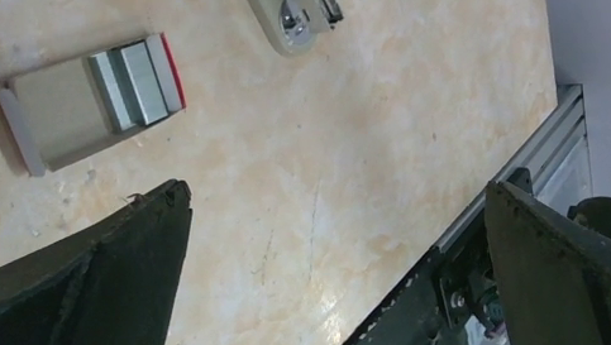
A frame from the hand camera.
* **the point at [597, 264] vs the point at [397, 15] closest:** The point at [597, 264].
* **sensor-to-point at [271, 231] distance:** 32.7 centimeters.
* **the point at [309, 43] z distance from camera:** 32.7 centimeters.
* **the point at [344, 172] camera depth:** 37.2 centimeters.
